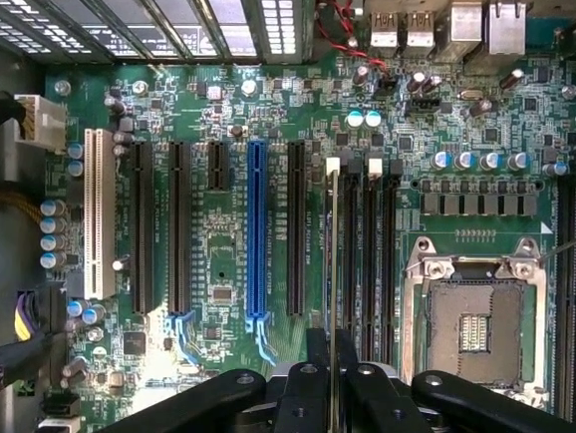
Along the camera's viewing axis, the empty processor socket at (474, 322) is 20 cm out.
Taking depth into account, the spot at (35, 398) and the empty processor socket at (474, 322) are 24 cm apart.
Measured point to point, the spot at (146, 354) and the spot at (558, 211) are 23 cm apart.
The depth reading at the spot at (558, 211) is 20 cm.
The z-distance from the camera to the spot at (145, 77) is 21 cm.
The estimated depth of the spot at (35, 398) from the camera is 21 cm.
